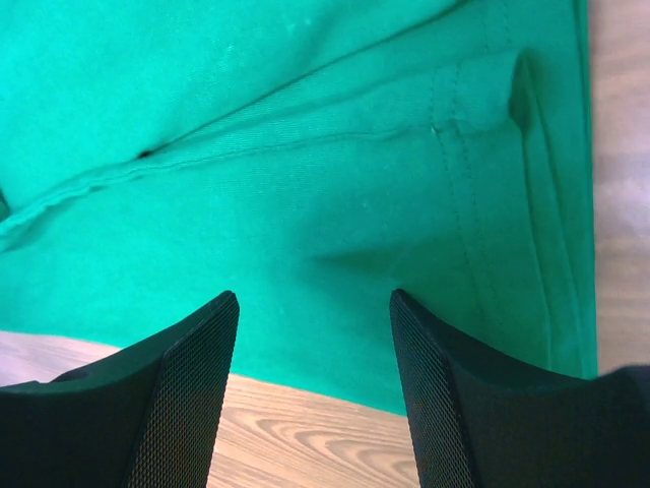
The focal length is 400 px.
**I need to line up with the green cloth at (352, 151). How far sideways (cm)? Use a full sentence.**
With respect to the gripper tips, the lateral displacement of the green cloth at (352, 151) is 1.4cm right.

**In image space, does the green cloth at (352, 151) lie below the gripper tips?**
No.

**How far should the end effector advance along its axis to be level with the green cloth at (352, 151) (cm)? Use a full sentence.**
The gripper's remaining advance to be level with the green cloth at (352, 151) is 3.2cm.

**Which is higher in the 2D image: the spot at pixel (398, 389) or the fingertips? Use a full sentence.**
The fingertips are higher in the 2D image.

